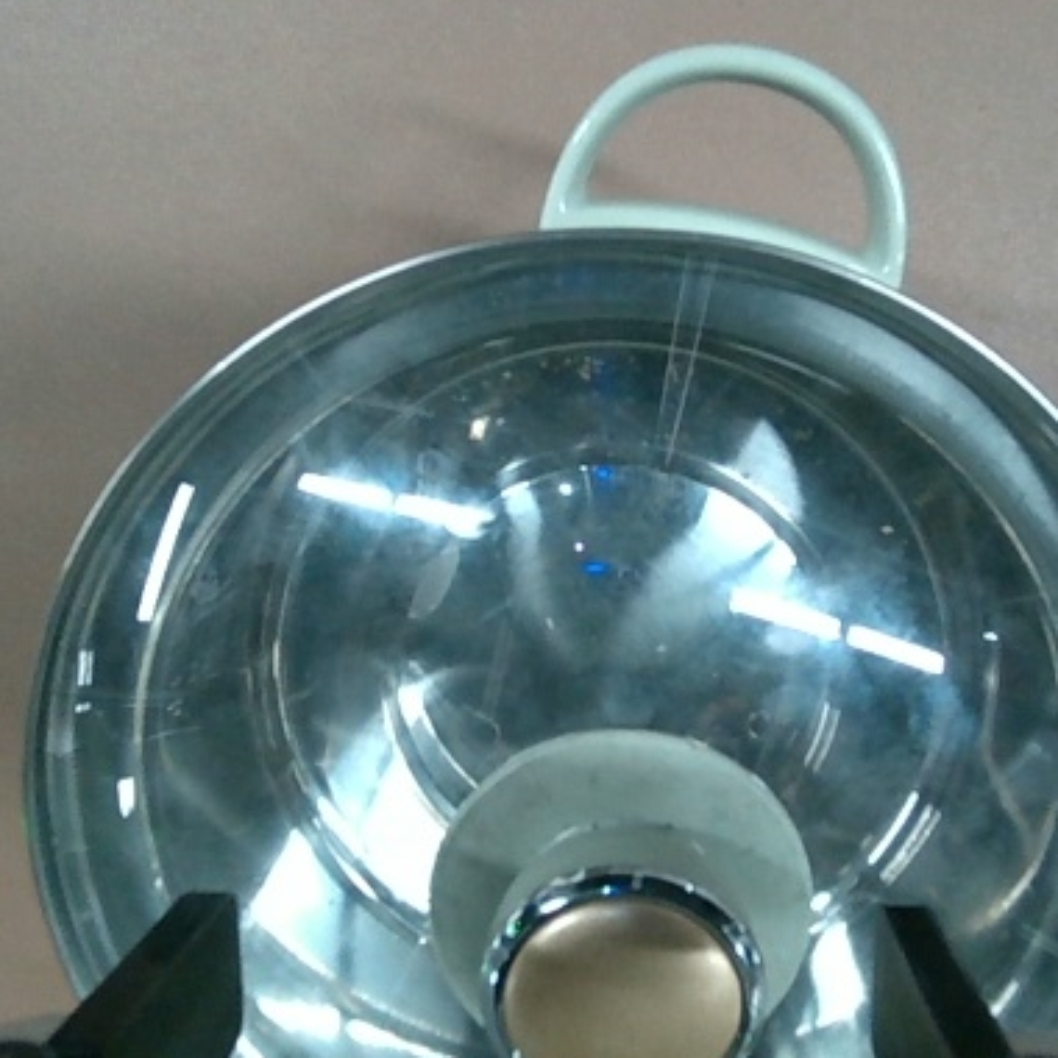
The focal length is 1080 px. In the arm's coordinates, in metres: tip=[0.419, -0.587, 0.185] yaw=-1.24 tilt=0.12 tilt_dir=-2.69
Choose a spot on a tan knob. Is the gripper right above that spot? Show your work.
Tan knob: at (622, 992)
Spot straight below the gripper: (559, 960)
Offset right in the image ≈ 0.009 m
Offset up in the image ≈ 0.000 m
Image right, in the arm's axes = (cos(yaw), sin(yaw)) = (cos(-1.24), sin(-1.24)) = (0.325, -0.946)
Image up, in the arm's axes = (-sin(yaw), cos(yaw)) = (0.946, 0.325)
Move = offset right * image right + offset up * image up = 0.009 * (0.325, -0.946) + 0.000 * (0.946, 0.325) = (0.003, -0.009) m
Goal = tip + move = (0.419, -0.587) + (0.003, -0.009) = (0.422, -0.596) m
Distance to move = sqrt(0.003^2 + (-0.009)^2) = 0.009 m
Lined up (within 0.02 m)? 0.009 < 0.02, so yes
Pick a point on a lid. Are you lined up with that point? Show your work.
Lid: at (491, 496)
Spot straight below the gripper: (559, 960)
Offset right in the image ≈ -0.020 m
Offset up in the image ≈ 0.055 m
Image right, in the arm's axes = (cos(yaw), sin(yaw)) = (cos(-1.24), sin(-1.24)) = (0.325, -0.946)
Image up, in the arm's axes = (-sin(yaw), cos(yaw)) = (0.946, 0.325)
Move = offset right * image right + offset up * image up = -0.020 * (0.325, -0.946) + 0.055 * (0.946, 0.325) = (0.046, 0.037) m
Goal = tip + move = (0.419, -0.587) + (0.046, 0.037) = (0.465, -0.550) m
Distance to move = sqrt(0.046^2 + 0.037^2) = 0.059 m
Lined up (within 0.02 m)? 0.059 >= 0.02, so no
